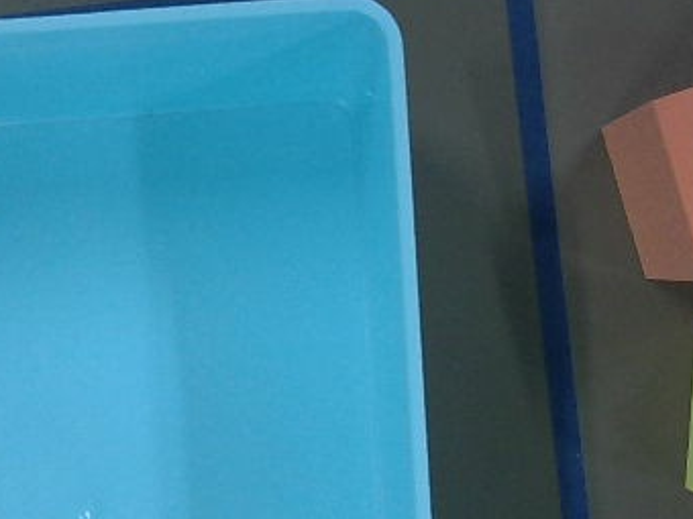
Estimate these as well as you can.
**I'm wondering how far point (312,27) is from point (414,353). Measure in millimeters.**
~98 mm.

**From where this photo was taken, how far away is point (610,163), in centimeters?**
~36.2 cm.

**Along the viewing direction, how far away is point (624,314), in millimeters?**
~362 mm.

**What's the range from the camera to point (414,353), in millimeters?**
~258 mm.

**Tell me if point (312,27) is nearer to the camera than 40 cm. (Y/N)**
Y.

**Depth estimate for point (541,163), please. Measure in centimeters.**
~36.1 cm.

